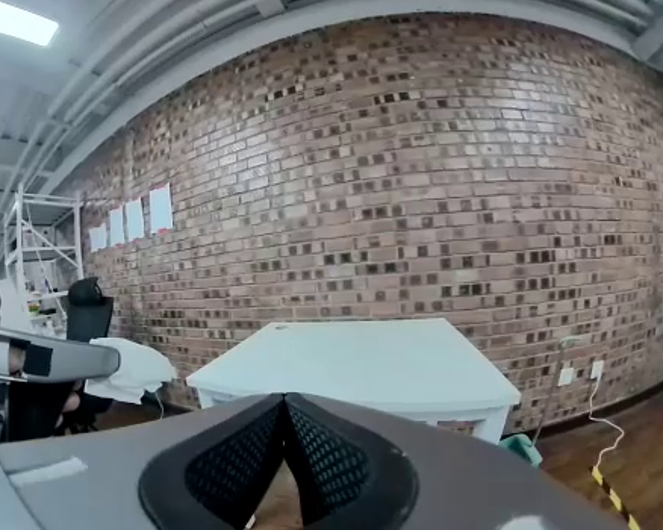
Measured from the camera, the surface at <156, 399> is 126 cm away.
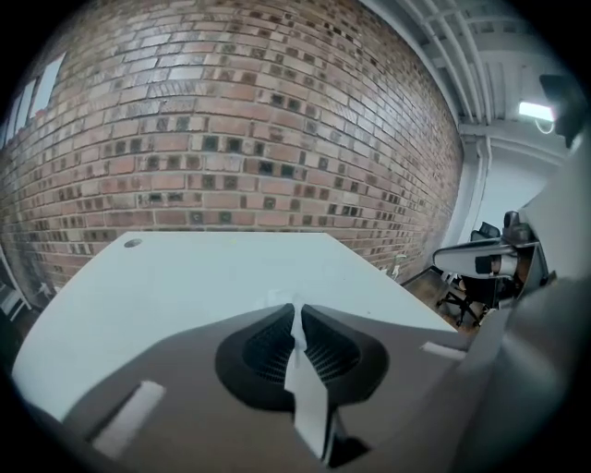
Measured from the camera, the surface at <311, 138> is 45 cm away.
